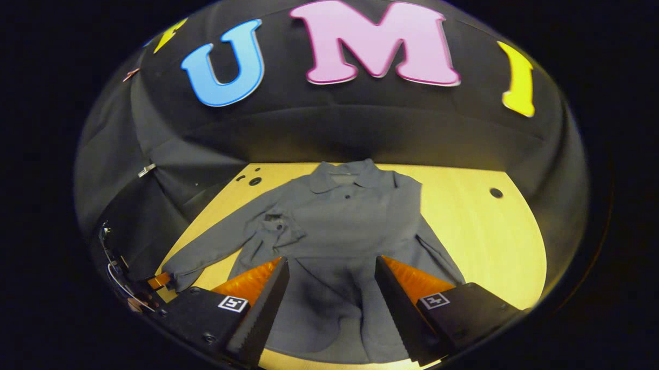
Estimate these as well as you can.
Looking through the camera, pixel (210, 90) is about 362mm away.
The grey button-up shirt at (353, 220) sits 388mm from the camera.
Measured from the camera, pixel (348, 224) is 378mm away.
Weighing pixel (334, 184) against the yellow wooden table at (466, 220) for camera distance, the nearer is the yellow wooden table at (466, 220).
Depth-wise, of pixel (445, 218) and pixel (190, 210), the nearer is pixel (445, 218).
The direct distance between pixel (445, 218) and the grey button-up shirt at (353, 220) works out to 235mm.
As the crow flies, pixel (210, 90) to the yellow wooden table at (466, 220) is 833mm.
